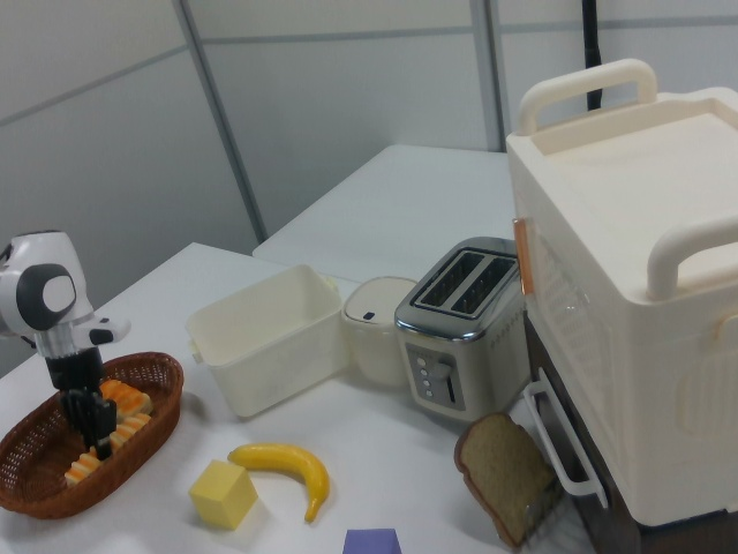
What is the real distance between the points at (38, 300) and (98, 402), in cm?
20.2
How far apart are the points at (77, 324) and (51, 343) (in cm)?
4.4
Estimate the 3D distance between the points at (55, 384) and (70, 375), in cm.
3.2
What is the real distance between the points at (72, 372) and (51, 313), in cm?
13.3
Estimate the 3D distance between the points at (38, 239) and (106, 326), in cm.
15.5
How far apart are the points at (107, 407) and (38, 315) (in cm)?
19.1
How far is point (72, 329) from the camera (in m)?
1.01
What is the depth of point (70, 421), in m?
1.10
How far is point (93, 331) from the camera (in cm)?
102.3
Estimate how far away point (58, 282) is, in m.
0.95
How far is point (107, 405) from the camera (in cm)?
103.7
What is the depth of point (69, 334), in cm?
101.3
